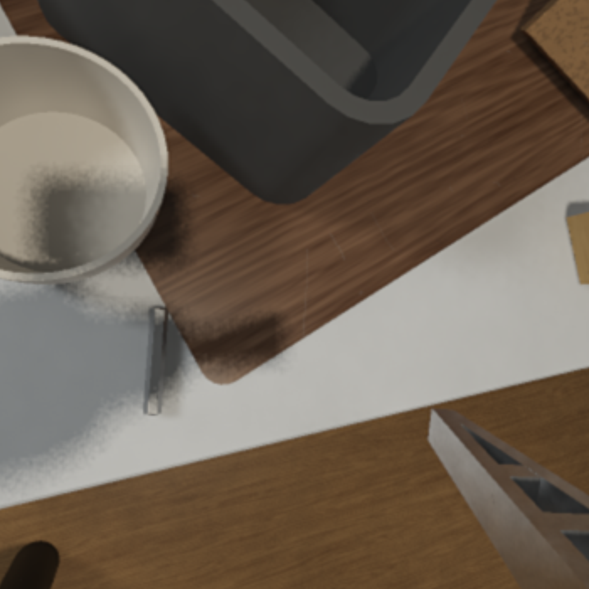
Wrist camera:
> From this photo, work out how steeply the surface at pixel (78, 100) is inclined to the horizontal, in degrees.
~78°
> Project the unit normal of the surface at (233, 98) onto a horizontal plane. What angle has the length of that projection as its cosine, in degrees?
~0°
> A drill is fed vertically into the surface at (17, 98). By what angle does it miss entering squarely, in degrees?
~79°
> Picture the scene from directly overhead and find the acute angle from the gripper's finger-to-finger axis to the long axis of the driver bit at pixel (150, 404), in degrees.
~90°
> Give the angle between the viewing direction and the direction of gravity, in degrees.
~21°
